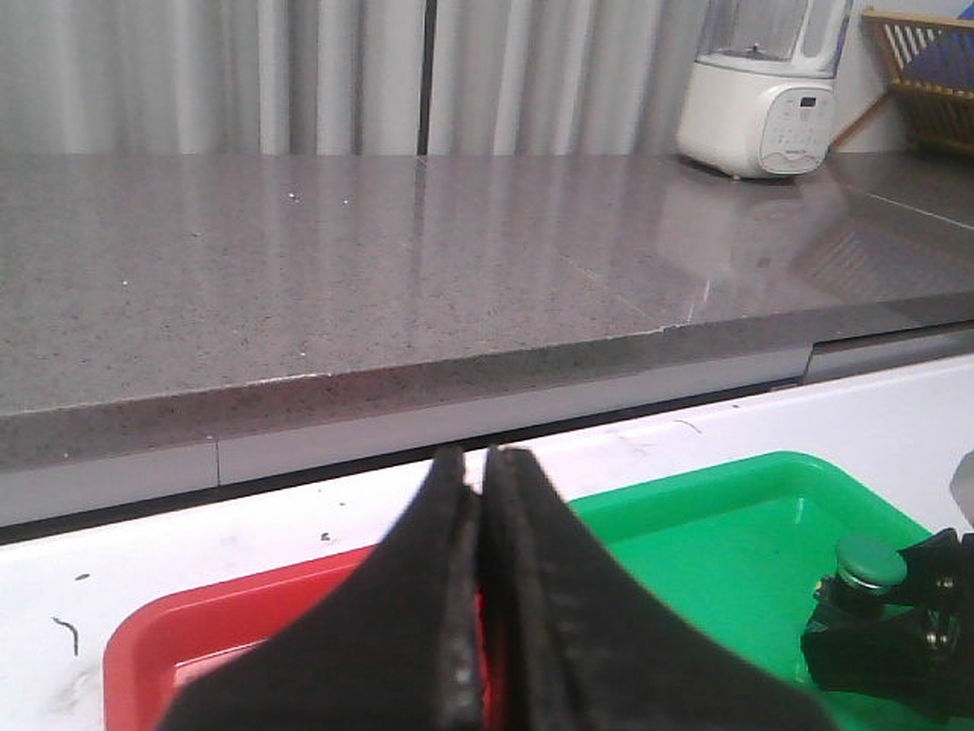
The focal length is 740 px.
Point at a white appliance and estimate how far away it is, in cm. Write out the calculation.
Location: (761, 108)
Edge pixels: (692, 75), (835, 95)
Span in pixels = sqrt((835 - 692)^2 + (95 - 75)^2) = 144 px
True span: about 24.0 cm
Distance = focal length * true span / span in pixels = 740 * 24.0 / 144 = 123.3 cm
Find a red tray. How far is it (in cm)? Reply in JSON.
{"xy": [230, 640], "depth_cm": 42.2}
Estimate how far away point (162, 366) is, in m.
0.518
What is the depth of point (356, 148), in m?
1.186
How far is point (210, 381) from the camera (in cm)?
50.6
